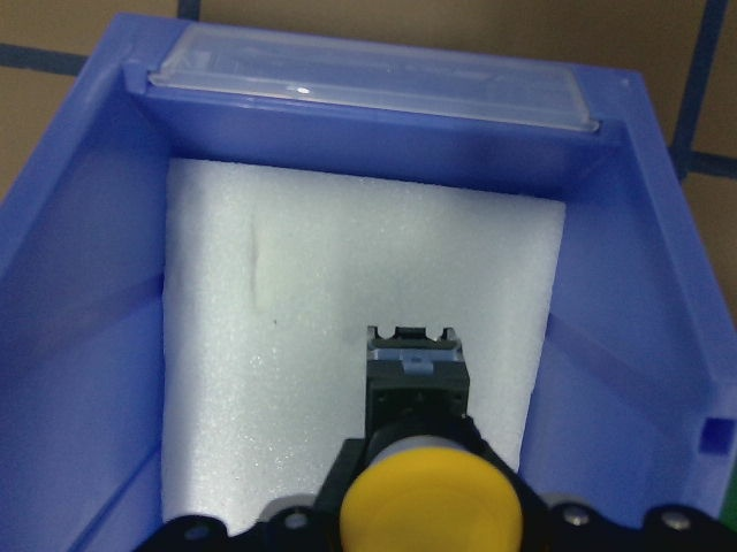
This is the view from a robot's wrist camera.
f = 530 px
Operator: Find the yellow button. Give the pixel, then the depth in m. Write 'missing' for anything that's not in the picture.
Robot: (432, 501), 0.110 meters
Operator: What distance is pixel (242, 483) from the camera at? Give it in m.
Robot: 0.247 meters
